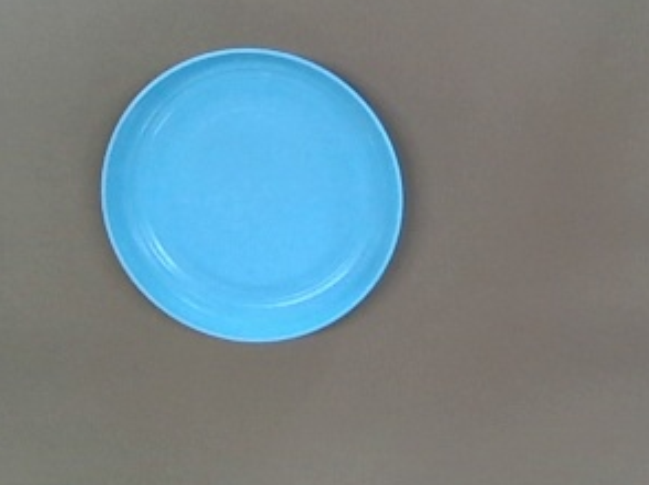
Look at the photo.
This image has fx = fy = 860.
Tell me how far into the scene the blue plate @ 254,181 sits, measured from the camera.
Its depth is about 585 mm.
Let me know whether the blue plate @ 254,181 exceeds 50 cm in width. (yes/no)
No.
